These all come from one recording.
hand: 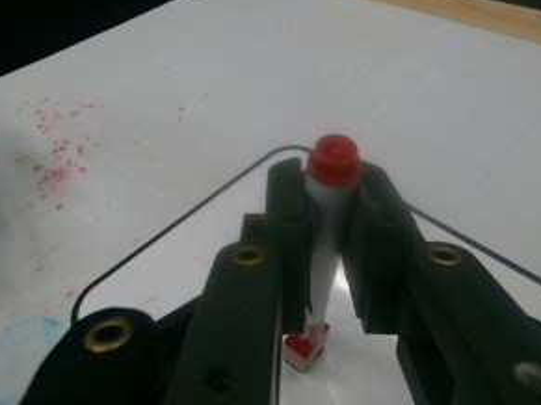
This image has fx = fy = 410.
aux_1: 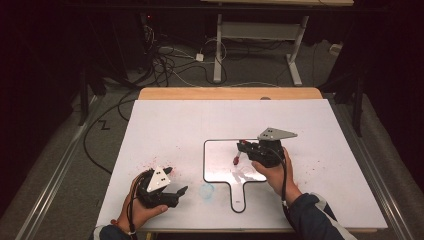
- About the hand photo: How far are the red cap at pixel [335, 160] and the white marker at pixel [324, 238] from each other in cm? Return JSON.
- {"result_cm": 2}
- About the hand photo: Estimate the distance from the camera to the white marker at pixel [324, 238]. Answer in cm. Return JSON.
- {"result_cm": 10}
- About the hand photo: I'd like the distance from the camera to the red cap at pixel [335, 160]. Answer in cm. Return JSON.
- {"result_cm": 9}
